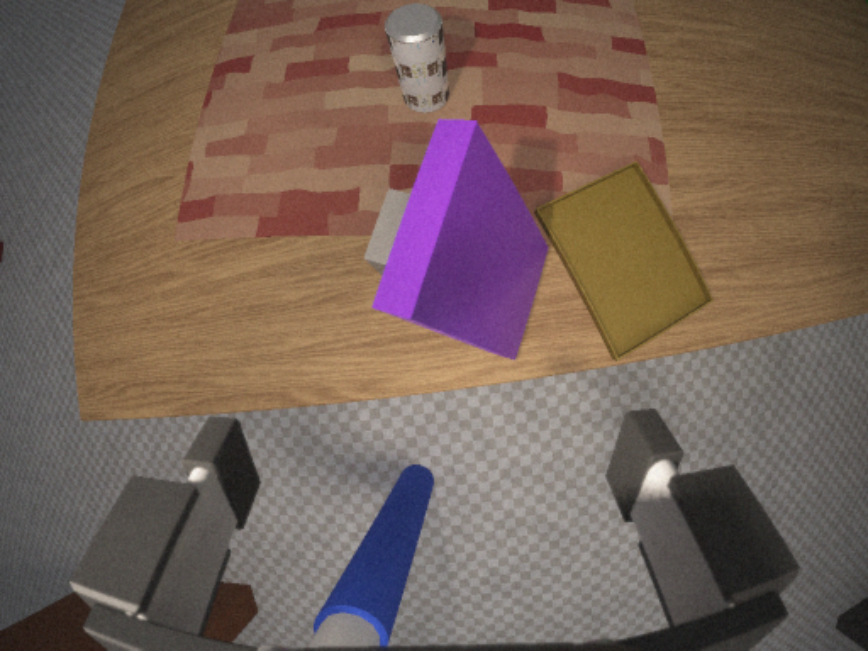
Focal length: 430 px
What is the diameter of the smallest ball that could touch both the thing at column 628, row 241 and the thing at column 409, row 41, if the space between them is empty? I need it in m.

0.162 m

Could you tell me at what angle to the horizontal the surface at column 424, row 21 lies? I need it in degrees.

1°

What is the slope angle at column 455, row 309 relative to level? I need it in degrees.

69°

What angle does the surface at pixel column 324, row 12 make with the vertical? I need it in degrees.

90°

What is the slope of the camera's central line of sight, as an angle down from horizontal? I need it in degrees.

84°

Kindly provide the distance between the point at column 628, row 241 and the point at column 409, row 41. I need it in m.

0.297 m

